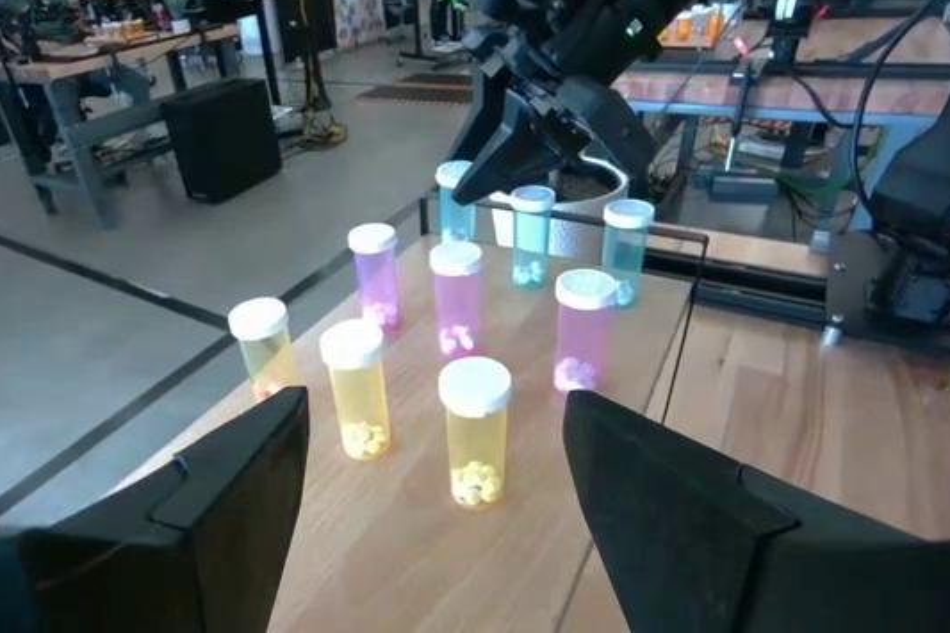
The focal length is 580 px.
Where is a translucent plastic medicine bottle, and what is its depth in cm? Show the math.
Location: (473, 430)
Edge pixels: (446, 433), (507, 433)
Size in pixels = 507 - 446 = 61 px
Actual size: about 2.3 cm
Distance = focal length * actual size / size in pixels = 580 * 2.3 / 61 = 21.9 cm
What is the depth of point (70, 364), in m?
2.099
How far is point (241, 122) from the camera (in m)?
3.323
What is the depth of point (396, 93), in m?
5.099
